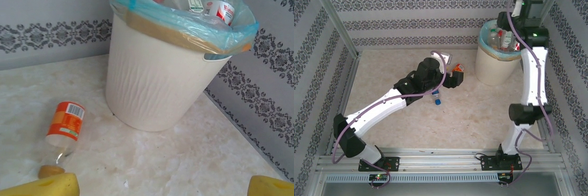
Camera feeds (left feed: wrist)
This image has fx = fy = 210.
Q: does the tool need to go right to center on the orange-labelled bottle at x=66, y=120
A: No.
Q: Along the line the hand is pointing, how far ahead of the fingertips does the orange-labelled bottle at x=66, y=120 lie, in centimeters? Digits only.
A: 27.2
